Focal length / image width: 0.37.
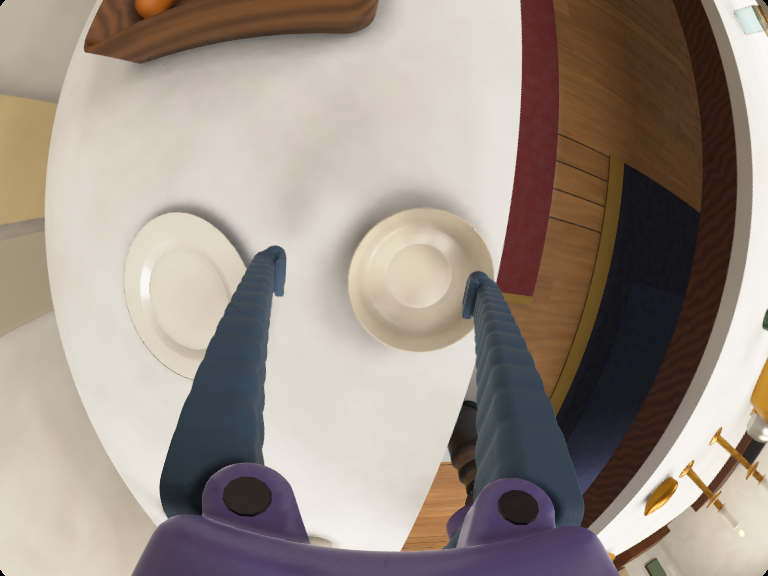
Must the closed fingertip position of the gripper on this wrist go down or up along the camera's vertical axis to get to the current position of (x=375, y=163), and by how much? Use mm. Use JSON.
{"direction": "up", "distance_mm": 150}

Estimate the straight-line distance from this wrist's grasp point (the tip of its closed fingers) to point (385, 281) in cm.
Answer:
7.6

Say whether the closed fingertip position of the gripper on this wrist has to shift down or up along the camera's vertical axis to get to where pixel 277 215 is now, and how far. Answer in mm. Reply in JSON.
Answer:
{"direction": "up", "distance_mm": 87}

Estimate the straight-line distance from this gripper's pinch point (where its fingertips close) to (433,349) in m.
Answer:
0.13

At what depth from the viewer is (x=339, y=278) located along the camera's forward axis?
383 millimetres

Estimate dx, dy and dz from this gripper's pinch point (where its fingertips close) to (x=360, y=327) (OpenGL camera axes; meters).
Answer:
(-0.025, -0.065, -0.100)

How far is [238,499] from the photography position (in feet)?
0.12

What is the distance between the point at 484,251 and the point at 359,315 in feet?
0.56

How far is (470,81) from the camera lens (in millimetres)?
313

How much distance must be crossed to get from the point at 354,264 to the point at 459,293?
148 millimetres

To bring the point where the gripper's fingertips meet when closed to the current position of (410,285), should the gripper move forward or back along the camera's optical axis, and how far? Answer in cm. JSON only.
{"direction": "forward", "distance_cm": 7.8}

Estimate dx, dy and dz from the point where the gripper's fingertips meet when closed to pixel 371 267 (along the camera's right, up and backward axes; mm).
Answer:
(-8, 17, -63)

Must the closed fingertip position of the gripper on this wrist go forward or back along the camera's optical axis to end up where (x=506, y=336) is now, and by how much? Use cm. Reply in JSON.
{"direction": "back", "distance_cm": 15.9}

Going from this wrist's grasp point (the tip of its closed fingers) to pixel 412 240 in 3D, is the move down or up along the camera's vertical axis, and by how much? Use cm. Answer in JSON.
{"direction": "up", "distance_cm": 5.1}

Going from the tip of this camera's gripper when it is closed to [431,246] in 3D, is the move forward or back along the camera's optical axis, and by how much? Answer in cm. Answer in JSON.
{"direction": "forward", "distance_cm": 6.5}

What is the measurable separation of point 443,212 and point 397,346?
17.4 centimetres

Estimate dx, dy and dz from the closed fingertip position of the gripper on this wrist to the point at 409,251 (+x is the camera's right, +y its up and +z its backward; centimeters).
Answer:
(4.1, 3.8, -6.6)

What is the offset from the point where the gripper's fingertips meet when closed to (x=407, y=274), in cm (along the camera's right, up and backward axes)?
(3.9, 0.8, -7.4)

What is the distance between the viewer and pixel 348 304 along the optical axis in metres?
0.39

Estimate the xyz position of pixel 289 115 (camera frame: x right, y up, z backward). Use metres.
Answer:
(-0.126, 0.230, -0.322)
